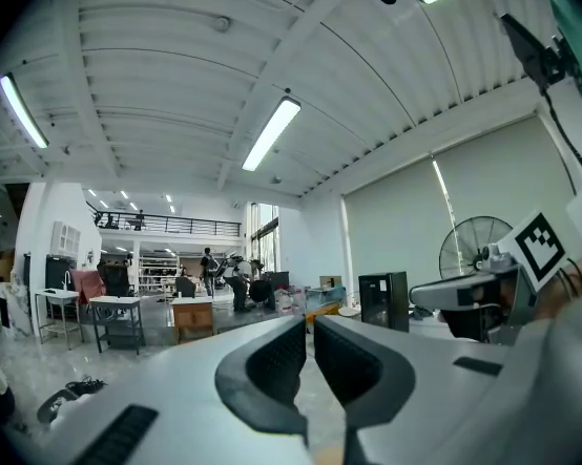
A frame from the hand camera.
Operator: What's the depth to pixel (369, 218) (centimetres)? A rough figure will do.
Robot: Roughly 262 centimetres.
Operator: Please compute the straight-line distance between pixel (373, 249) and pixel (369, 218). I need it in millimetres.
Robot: My estimate is 555 millimetres.
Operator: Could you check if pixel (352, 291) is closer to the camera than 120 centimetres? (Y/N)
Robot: N
